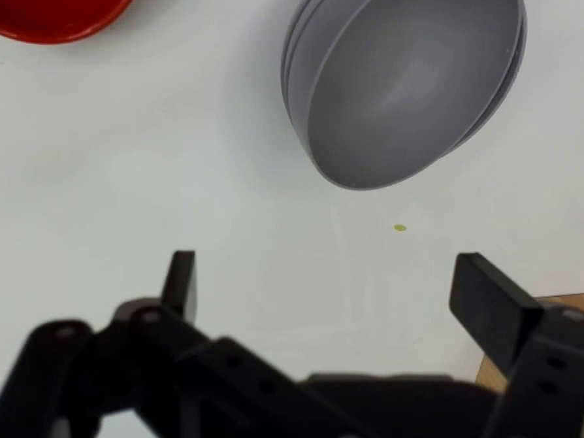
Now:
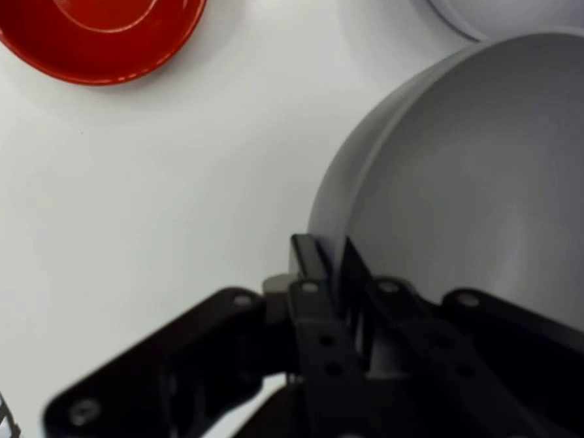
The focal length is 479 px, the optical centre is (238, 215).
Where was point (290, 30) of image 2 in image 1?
[221, 21]
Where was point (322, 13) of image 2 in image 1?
[254, 14]
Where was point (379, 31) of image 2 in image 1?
hidden
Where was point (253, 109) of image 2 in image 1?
[171, 83]
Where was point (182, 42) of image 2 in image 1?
[106, 23]
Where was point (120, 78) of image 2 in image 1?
[40, 40]
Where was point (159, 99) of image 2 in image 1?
[83, 50]
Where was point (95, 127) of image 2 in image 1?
[15, 61]
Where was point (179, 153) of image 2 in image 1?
[95, 104]
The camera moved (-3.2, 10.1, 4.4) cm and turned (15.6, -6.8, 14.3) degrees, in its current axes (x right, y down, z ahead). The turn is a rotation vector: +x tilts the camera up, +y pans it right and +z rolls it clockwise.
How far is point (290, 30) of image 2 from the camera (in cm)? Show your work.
Match in image 1: (221, 21)
Lens distortion: small
With the camera's turn undone = (221, 21) rotated by (-15.6, 6.8, -14.3) degrees = (248, 162)
Shift in y = 162 − 30 = 132 px
Pixels from centre = 162 − 215 = -53 px
Depth = (focal length × move down − pixels from centre × move ahead) / shift = (479 × 10.1 − (-53) × 4.4) / 132 = (4837.9 − (-233.2)) / 132 = 5071.1 / 132 = 38.4 cm
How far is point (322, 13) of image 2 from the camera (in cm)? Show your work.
Match in image 1: (254, 14)
Lens distortion: small
With the camera's turn undone = (254, 14) rotated by (-15.6, 6.8, -14.3) degrees = (276, 148)
Shift in y = 148 − 13 = 135 px
Pixels from centre = 148 − 215 = -67 px
Depth = (focal length × move down − pixels from centre × move ahead) / shift = (479 × 10.1 − (-67) × 4.4) / 135 = (4837.9 − (-294.8)) / 135 = 5132.7 / 135 = 38.0 cm
